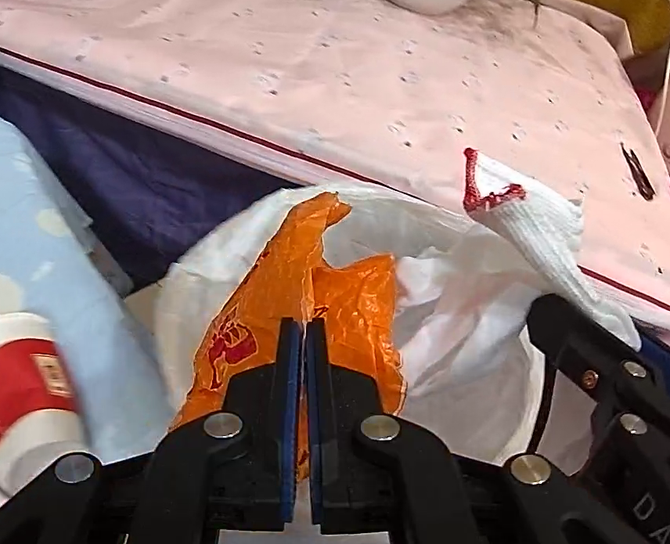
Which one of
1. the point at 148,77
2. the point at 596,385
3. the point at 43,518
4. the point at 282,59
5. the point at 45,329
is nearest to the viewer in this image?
the point at 43,518

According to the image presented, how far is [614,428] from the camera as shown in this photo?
0.087 m

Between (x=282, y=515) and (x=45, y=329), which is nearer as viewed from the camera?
(x=282, y=515)

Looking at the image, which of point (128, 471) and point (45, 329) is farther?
point (45, 329)

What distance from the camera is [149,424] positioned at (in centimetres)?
24.3

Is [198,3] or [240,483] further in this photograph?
[198,3]

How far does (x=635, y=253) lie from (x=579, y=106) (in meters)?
0.276

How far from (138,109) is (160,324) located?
22.0 centimetres

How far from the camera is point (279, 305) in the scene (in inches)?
5.50

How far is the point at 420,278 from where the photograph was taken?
17.7 centimetres

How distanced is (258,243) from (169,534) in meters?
0.279

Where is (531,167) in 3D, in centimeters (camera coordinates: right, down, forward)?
(18.7, -9.3, 42.2)

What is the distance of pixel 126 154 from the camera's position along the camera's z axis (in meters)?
0.648

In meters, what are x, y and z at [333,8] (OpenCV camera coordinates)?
(0.002, -0.345, 0.566)

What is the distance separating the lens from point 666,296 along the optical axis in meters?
0.354

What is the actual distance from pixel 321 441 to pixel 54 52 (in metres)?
0.470

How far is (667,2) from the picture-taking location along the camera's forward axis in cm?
61.2

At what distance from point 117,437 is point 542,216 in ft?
0.756

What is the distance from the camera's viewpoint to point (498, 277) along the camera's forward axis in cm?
15.7

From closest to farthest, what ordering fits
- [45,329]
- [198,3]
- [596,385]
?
[596,385] < [45,329] < [198,3]

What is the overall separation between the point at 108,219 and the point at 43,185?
42.8 cm

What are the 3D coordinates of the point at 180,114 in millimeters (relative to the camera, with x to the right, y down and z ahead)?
(-131, -131, 377)

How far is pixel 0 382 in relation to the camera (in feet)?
0.643
